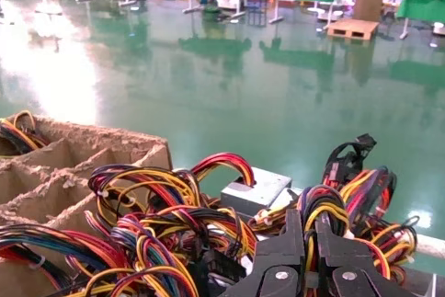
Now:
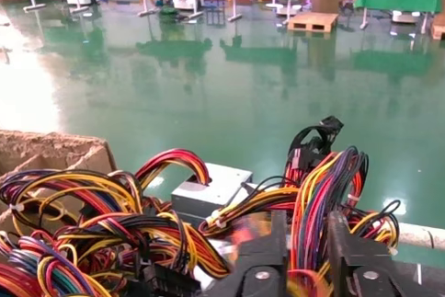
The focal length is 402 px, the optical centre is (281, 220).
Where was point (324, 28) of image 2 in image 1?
[363, 35]
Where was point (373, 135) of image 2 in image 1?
[404, 146]
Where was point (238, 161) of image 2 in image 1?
[270, 162]
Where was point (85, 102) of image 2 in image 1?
[126, 93]
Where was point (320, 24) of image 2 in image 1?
[360, 31]
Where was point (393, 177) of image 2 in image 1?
[421, 190]
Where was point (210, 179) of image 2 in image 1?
[254, 182]
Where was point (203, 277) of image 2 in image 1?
[248, 265]
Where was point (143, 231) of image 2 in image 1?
[206, 222]
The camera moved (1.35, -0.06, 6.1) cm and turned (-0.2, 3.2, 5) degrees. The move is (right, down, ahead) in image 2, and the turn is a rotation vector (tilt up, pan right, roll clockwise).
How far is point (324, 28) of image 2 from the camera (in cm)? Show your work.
Match in image 1: (363, 35)
Lens distortion: small
With the camera's turn undone = (363, 35) rotated by (0.2, -3.2, -5) degrees = (324, 29)
Parallax in y = 29 - 28 = 1 px, too small to triangulate
Estimated depth: about 581.1 cm
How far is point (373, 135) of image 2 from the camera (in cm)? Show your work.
Match in image 1: (404, 146)
Lens distortion: small
With the camera's turn undone = (404, 146) rotated by (0.2, -3.2, -5) degrees = (373, 136)
Parallax in y = 136 - 135 = 1 px, too small to triangulate
Estimated depth: about 298.3 cm
